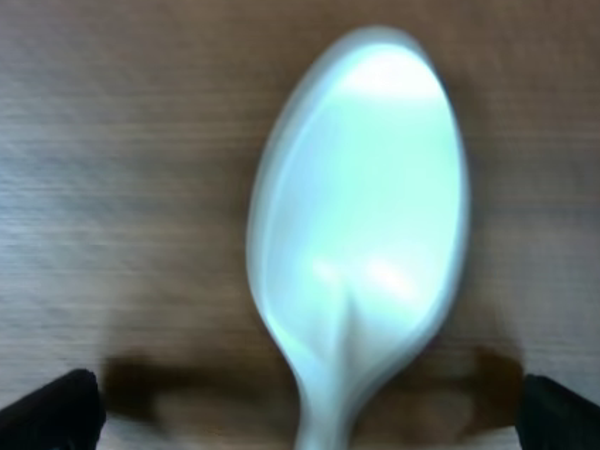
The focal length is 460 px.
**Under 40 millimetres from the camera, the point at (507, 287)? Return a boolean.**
false

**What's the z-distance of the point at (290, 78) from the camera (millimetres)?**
It's roughly 96 millimetres from the lens.

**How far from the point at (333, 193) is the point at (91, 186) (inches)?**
Estimated: 2.1 inches.

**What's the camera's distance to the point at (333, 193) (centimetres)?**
Close to 9.0 centimetres.

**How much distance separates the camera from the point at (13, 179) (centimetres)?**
Estimated at 9.9 centimetres.

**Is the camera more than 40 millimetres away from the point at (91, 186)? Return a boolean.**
true

